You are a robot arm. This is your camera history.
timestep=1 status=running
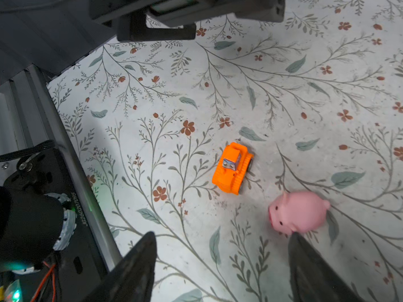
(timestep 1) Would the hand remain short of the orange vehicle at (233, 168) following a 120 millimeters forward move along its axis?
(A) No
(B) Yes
(A) No
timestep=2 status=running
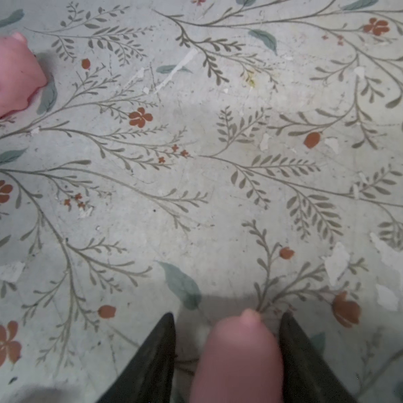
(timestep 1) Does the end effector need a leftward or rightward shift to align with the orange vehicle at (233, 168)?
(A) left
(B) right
(B) right
